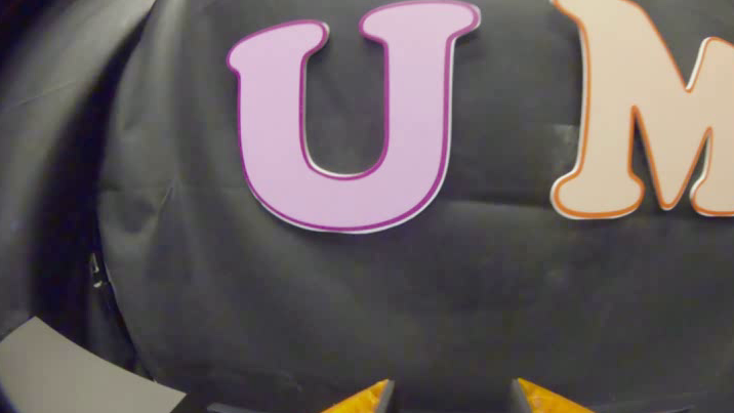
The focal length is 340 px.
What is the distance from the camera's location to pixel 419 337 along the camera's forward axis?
373 millimetres

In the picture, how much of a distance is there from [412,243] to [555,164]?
17.4 cm

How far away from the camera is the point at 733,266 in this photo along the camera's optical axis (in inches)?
9.35

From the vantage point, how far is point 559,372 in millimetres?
330

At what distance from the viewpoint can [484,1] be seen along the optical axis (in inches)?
10.79

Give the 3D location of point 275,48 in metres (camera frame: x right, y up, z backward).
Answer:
(-0.124, 0.217, -0.354)

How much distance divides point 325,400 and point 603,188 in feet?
1.66

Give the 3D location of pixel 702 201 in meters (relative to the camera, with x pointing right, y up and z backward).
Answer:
(0.371, 0.025, -0.240)

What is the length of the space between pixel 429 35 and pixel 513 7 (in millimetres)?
94

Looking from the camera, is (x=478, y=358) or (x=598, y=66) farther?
(x=478, y=358)

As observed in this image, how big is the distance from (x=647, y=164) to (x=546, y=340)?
0.872 ft

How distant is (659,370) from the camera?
0.943ft

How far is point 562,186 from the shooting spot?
28.5 cm

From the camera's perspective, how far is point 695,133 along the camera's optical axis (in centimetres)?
22.5

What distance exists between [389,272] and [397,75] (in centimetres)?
24.0

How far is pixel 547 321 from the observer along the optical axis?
1.062 ft

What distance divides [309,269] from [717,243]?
0.52 m

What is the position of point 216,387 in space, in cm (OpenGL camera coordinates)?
(-31.5, -36.0, -50.2)

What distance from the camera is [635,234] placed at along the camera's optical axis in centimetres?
27.6

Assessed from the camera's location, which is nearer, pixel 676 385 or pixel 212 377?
pixel 676 385

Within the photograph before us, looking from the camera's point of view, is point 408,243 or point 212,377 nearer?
point 408,243
